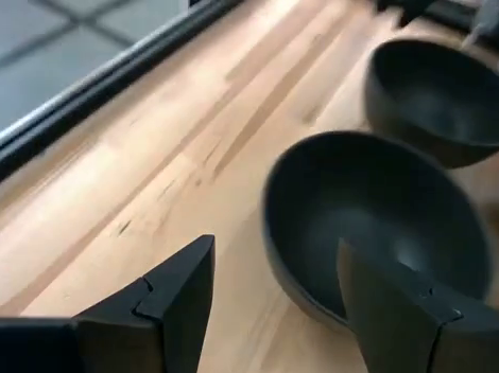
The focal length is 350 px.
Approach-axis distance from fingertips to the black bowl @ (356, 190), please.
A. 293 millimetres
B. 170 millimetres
B
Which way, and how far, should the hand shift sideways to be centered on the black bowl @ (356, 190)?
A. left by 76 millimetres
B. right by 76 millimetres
B
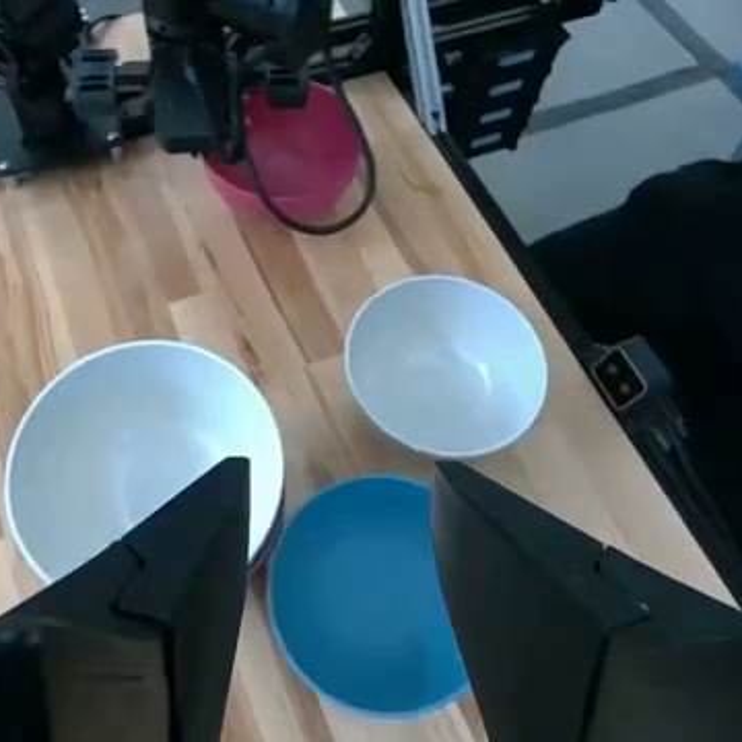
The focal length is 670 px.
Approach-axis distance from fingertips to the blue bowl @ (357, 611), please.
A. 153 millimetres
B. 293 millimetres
B
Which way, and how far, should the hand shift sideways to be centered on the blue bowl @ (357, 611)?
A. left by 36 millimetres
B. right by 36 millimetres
B
